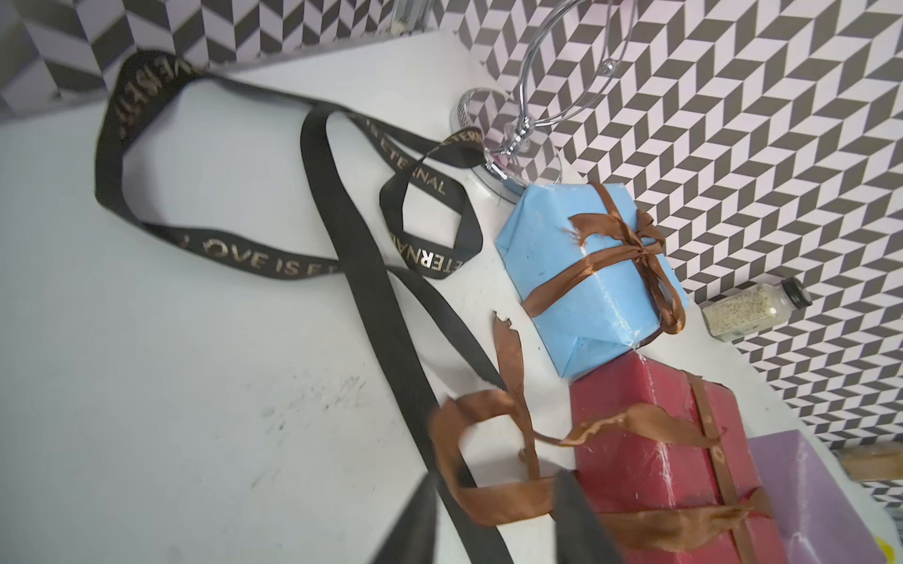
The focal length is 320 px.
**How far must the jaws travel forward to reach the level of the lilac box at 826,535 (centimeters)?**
9.1 centimeters

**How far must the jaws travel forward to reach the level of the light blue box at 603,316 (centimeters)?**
15.0 centimeters

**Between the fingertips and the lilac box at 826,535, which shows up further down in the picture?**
The lilac box at 826,535

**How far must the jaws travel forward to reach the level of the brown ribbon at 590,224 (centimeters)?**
20.6 centimeters

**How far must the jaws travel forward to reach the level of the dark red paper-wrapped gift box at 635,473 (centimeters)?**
7.6 centimeters

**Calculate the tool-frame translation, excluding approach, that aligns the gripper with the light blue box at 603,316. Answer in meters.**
Right by 0.105 meters and down by 0.037 meters

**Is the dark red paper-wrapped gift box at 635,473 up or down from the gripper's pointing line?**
Down

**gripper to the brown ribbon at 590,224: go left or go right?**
Right

